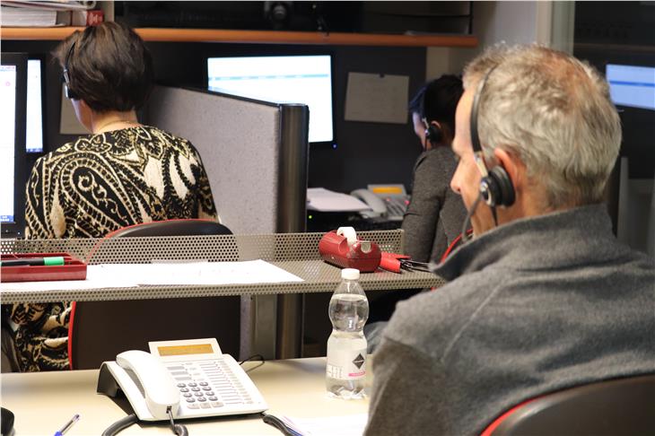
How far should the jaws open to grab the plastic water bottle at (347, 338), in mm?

61 mm

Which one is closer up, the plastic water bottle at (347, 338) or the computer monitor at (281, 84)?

The plastic water bottle

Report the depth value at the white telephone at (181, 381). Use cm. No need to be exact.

238 cm

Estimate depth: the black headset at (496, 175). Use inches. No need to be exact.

75 in

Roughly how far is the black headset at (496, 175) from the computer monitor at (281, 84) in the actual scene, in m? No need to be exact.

2.31 m

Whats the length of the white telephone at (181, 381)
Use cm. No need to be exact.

25 cm

